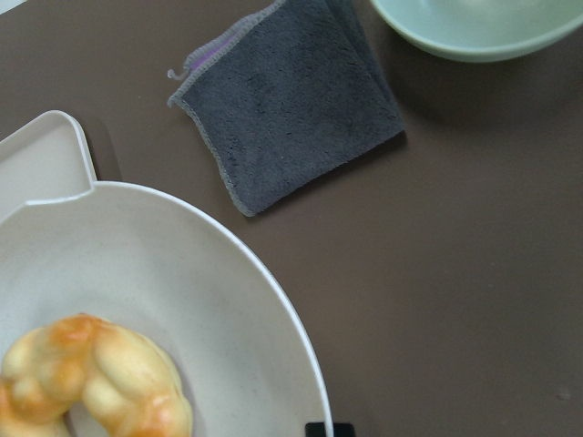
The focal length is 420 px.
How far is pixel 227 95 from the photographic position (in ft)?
1.018

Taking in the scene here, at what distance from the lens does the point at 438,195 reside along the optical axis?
0.832 ft

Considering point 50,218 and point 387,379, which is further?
point 387,379

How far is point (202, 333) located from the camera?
0.200m

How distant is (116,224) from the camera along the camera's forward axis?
0.658 ft

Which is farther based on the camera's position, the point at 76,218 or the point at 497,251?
the point at 497,251

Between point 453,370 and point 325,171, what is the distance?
5.66 inches

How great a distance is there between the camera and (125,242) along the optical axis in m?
0.205

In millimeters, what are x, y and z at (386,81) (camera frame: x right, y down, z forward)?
(60, -87, 269)

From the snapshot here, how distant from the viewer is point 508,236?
9.40 inches

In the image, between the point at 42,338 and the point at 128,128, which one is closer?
the point at 42,338

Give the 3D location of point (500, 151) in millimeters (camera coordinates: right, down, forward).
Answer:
(119, -38, 241)

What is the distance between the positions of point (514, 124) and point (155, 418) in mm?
238

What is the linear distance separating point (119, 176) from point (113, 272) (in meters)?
0.168

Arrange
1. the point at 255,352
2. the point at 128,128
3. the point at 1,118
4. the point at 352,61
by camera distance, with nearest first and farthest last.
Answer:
the point at 255,352 → the point at 352,61 → the point at 128,128 → the point at 1,118

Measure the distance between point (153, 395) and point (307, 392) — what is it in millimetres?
69

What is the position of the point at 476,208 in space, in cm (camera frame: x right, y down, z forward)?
(10.7, -0.5, 24.5)

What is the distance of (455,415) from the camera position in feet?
0.807

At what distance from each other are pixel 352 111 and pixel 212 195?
12.1cm

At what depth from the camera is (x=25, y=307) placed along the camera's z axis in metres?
0.215

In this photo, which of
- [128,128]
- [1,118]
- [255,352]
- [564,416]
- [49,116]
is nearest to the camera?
[255,352]

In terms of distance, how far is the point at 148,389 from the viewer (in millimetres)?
183

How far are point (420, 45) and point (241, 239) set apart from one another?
17.2cm
